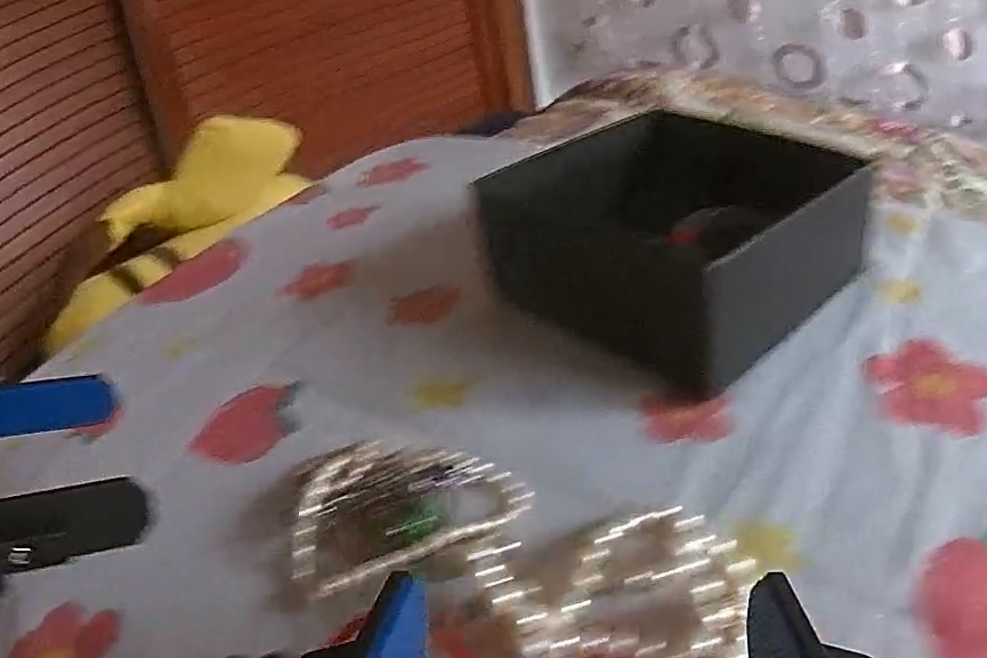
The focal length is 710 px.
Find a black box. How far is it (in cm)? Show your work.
Location: (588, 182)
Edges: (477, 205), (838, 290)
Apparent size = √((838 − 477)² + (290 − 205)²) = 371 px
Physical size ≈ 15.5 cm
Distance = focal length × physical size / apparent size = 710 × 15.5 / 371 = 29.7 cm
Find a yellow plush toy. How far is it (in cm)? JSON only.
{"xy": [233, 177], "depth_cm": 65.1}
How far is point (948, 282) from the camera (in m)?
0.297
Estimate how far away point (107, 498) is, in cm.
14.5
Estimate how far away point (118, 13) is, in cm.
64.0
